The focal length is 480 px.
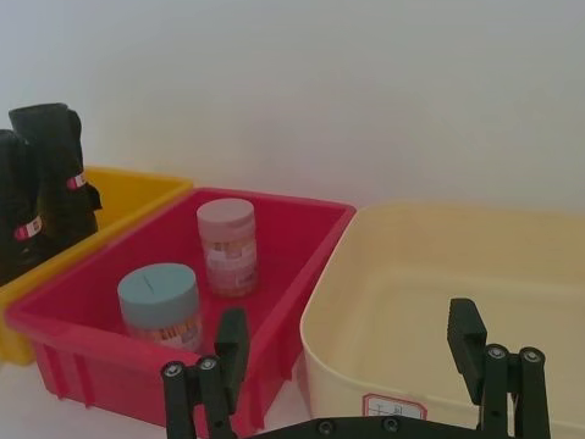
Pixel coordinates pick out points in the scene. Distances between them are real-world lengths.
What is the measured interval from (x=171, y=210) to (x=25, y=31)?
326 millimetres

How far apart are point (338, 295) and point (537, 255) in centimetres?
20.0

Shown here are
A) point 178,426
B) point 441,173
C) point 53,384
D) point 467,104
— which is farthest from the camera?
point 441,173

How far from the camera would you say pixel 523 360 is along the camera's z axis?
13.7 centimetres

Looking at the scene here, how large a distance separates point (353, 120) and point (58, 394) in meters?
0.352

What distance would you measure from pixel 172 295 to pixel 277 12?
0.311m

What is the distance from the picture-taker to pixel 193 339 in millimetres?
327

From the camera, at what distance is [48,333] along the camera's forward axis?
0.304m

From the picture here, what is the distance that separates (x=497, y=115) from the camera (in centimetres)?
44.0

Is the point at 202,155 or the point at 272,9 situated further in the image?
the point at 202,155

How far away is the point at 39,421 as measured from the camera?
332 millimetres

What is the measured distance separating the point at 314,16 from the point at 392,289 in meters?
0.275

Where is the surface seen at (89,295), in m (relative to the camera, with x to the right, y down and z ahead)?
(-0.156, 0.059, 0.384)

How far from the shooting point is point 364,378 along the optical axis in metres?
0.352

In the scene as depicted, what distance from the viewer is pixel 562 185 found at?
44.4 cm

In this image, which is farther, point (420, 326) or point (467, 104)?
point (467, 104)

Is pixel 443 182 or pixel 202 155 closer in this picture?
pixel 443 182

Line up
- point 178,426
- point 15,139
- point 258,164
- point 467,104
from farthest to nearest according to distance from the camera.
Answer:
point 258,164
point 467,104
point 15,139
point 178,426

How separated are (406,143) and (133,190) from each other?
0.310 metres

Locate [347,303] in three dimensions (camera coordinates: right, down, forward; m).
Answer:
(0.047, 0.070, 0.403)

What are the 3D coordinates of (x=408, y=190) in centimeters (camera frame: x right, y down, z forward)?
(12.4, -3.1, 50.4)

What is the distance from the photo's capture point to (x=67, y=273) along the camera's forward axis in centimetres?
36.7

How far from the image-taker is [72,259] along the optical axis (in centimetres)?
38.9
